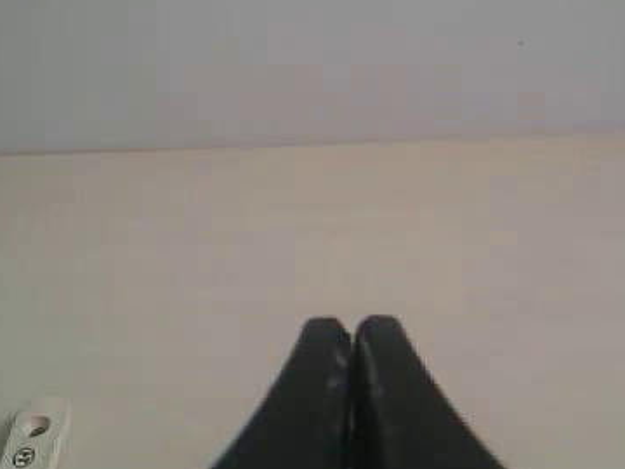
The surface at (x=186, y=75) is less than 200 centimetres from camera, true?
yes
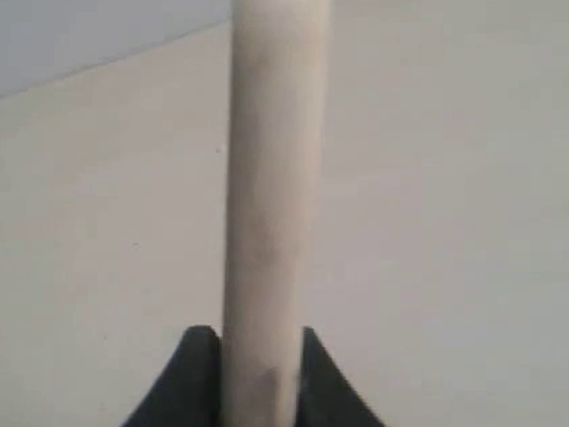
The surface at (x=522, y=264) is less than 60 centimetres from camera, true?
yes
